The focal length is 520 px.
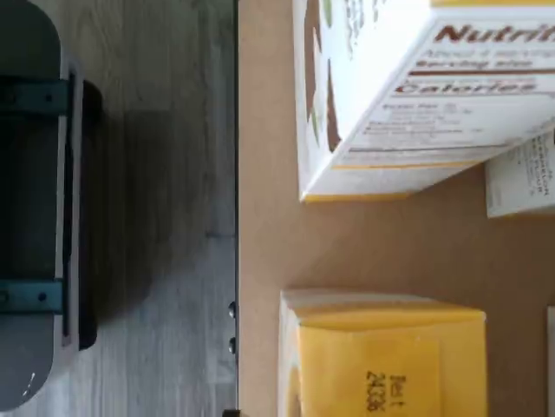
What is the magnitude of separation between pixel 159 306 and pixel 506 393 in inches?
30.55

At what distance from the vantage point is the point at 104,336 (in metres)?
0.939

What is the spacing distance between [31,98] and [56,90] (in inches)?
1.18

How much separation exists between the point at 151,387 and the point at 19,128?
1.676 feet

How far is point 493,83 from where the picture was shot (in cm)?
9.1

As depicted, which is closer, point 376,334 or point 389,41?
point 389,41

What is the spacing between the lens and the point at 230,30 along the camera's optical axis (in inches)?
39.89

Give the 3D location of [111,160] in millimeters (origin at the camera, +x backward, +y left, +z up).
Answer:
(-971, 321, 107)

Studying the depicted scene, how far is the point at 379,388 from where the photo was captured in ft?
0.383

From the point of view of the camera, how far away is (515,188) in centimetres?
23.1

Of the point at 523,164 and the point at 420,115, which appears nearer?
the point at 420,115

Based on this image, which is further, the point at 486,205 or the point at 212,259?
the point at 212,259

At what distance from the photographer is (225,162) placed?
0.985m

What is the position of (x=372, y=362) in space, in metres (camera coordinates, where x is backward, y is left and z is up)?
(-0.117, -0.020, -0.032)

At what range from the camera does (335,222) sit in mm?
257

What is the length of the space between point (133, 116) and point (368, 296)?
88.5 cm

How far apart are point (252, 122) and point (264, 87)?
1.9 cm

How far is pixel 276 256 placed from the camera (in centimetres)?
25.3

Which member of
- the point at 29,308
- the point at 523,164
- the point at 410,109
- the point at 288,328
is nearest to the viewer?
the point at 410,109

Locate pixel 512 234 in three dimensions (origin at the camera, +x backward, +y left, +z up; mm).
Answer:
(-260, -113, -8)

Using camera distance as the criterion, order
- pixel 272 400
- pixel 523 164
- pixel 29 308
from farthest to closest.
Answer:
1. pixel 29 308
2. pixel 272 400
3. pixel 523 164

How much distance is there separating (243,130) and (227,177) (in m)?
0.730

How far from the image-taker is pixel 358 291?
22.2 centimetres
